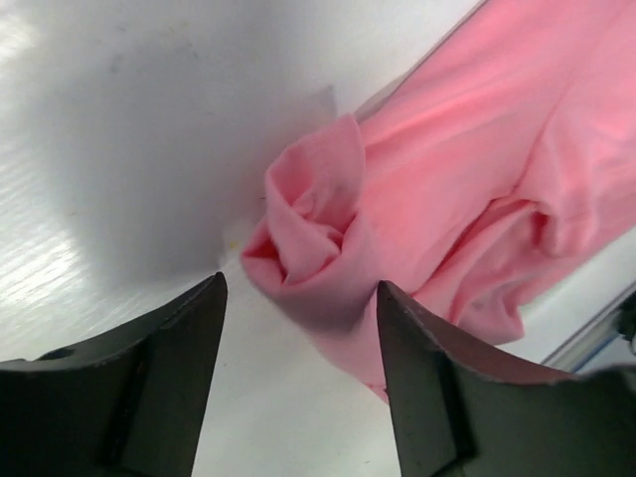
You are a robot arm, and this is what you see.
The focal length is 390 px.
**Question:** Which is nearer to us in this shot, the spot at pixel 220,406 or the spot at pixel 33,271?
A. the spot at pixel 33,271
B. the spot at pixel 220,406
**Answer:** A

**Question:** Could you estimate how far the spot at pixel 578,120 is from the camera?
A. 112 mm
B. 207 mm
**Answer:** B

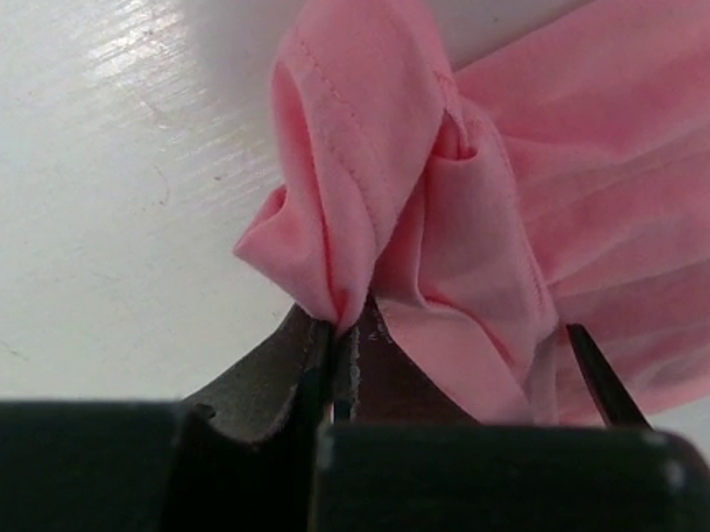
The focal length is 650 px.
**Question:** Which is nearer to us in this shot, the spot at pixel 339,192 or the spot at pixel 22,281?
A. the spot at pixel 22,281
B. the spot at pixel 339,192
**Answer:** B

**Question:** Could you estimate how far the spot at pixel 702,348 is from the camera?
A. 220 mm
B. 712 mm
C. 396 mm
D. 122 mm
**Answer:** A

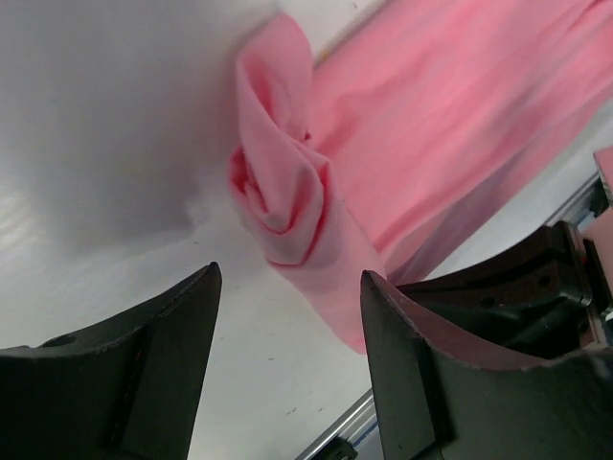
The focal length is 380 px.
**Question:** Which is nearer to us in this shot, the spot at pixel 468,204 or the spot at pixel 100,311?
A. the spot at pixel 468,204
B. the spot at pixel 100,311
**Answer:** B

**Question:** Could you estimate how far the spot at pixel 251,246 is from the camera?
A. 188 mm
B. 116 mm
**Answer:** A

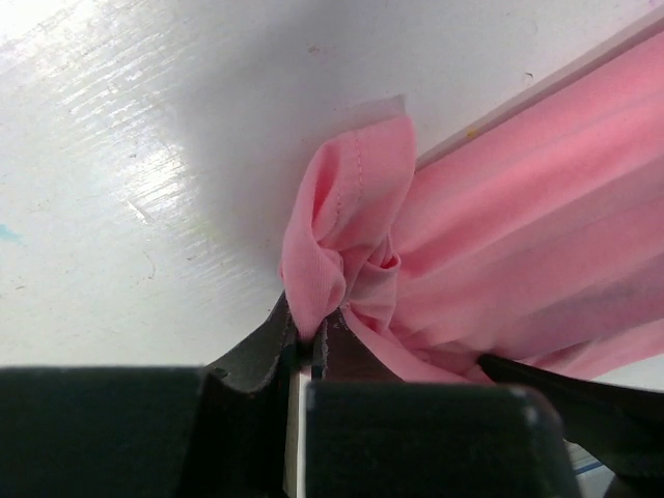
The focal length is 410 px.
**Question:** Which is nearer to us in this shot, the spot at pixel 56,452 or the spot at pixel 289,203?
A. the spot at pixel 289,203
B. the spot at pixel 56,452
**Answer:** B

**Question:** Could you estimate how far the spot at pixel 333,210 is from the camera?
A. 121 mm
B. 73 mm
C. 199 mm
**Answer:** A

